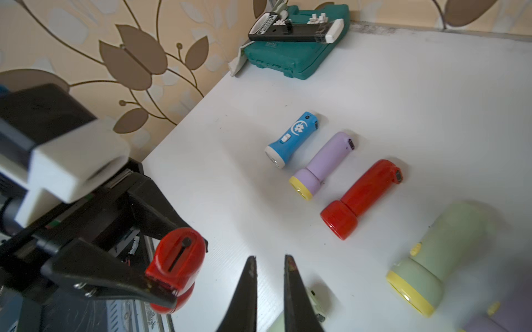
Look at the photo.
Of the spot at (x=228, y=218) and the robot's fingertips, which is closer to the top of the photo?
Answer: The spot at (x=228, y=218) is nearer the top of the photo than the robot's fingertips.
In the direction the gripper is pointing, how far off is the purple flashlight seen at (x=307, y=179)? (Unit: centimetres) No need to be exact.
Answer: 19 cm forward.
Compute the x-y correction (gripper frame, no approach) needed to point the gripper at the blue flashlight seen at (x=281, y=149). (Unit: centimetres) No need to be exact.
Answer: Aligning the claw with the blue flashlight seen at (x=281, y=149) in the tool frame takes 2 cm to the right and 4 cm down.
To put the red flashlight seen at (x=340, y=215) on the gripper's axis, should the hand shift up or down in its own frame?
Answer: To aim directly at the red flashlight seen at (x=340, y=215), the end effector must shift, in its own frame, down.
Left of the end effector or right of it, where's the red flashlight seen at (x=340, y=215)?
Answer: Right, I think.
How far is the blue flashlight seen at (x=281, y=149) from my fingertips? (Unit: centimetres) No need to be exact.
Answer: approx 26 cm
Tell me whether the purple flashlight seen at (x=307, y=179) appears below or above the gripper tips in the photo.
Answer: In the photo, the purple flashlight seen at (x=307, y=179) is above the gripper tips.
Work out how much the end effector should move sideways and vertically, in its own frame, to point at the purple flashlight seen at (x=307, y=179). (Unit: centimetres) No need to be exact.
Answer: Move 6 cm to the right and 6 cm down.
